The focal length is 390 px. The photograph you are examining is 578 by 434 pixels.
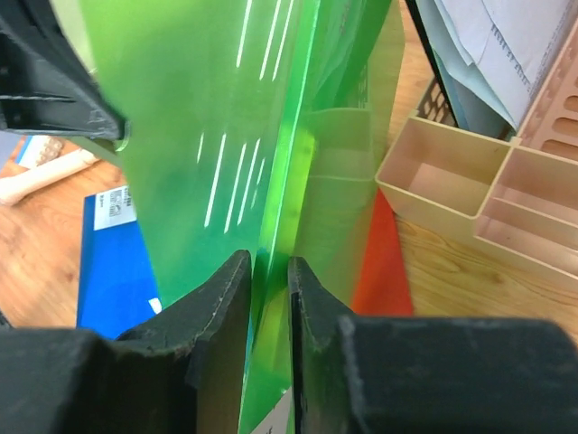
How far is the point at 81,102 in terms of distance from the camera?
9.75 inches

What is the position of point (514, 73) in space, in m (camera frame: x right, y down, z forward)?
(0.169, -0.107, 0.289)

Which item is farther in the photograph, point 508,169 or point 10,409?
point 508,169

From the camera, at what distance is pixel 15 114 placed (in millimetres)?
256

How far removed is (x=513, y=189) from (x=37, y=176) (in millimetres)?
683

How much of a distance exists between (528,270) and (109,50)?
0.359m

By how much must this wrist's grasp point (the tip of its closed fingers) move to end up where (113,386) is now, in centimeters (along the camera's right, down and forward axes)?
(-1.1, 0.1, -10.7)

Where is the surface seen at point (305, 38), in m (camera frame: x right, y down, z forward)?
(0.006, -0.064, 0.138)

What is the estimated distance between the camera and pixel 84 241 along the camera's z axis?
0.513 meters

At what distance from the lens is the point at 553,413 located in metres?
0.029

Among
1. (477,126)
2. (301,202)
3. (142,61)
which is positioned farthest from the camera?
(477,126)

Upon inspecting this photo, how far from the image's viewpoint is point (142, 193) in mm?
255

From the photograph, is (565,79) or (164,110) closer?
(164,110)

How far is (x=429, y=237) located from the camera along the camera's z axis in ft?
1.221

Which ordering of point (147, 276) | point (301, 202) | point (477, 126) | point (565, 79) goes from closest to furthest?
point (301, 202)
point (477, 126)
point (565, 79)
point (147, 276)

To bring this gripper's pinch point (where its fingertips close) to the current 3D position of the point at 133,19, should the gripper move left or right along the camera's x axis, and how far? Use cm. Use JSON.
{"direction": "left", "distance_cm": 8.7}

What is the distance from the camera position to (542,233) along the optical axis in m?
0.316

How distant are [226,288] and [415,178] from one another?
32.6 cm

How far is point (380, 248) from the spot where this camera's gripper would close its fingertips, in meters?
0.241

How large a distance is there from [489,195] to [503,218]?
65 mm

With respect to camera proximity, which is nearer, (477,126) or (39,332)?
(39,332)

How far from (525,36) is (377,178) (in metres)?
0.148

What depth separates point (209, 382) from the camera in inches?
2.93

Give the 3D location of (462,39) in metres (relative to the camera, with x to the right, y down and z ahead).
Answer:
(0.113, -0.116, 0.251)

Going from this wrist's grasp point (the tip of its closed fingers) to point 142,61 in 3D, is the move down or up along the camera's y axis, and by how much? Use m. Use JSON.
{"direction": "up", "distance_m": 0.115}

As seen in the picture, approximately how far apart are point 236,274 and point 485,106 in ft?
0.910

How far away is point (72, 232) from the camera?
1.952ft
